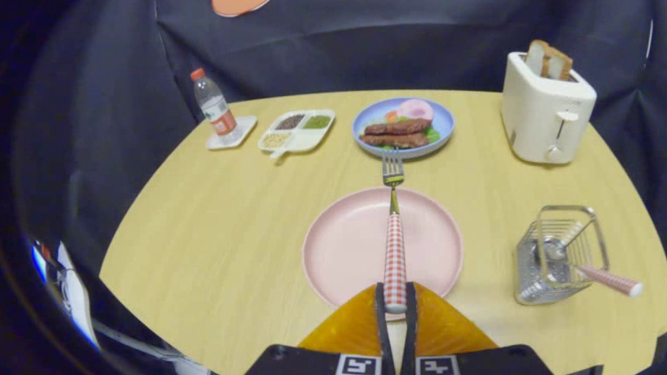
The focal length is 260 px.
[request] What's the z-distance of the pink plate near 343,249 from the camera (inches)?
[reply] 13 in.
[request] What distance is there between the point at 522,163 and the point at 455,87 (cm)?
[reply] 44 cm.
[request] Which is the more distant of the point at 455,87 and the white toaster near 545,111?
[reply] The point at 455,87.
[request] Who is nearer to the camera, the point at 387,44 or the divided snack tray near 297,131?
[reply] The divided snack tray near 297,131.
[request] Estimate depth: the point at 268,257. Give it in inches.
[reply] 14 in.
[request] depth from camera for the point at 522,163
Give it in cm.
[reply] 37 cm.
